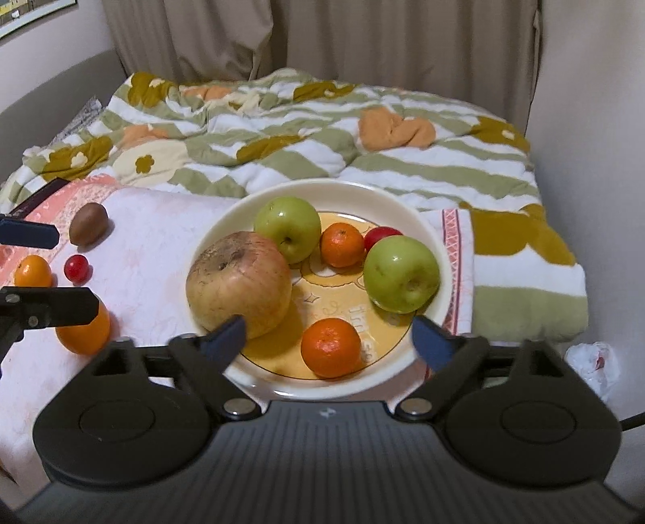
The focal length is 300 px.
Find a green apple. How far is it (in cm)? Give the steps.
Pixel: (399, 270)
Opposite edges: (401, 235), (401, 313)
Span in pixels = 313 - 235 = 78 px
Real span ≈ 5.3 cm
Distance = focal length · real span / span in pixels = 300 · 5.3 / 78 = 20.4 cm
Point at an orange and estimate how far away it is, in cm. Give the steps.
Pixel: (330, 346)
Opposite edges: (300, 348), (360, 348)
Span in pixels = 360 - 300 = 60 px
Real span ≈ 3.6 cm
Distance = focal length · real span / span in pixels = 300 · 3.6 / 60 = 18.0 cm
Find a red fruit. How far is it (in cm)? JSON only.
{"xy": [77, 266], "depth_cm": 24.3}
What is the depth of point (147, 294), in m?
0.242
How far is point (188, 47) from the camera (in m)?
1.114
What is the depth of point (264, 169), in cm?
61.3
